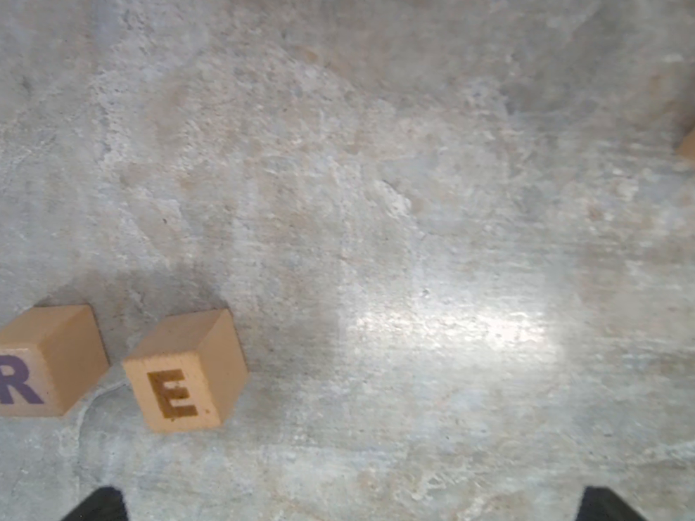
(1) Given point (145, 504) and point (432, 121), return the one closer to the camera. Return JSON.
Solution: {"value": "point (432, 121)"}
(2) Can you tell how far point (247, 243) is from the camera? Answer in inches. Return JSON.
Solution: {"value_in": 6.9}
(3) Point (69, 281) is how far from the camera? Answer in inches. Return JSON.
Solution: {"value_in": 7.7}
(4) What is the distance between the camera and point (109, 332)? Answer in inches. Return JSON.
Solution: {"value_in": 8.0}
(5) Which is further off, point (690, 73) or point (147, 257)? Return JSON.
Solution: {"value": "point (147, 257)"}
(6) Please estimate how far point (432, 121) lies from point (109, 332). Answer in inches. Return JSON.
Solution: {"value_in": 6.0}
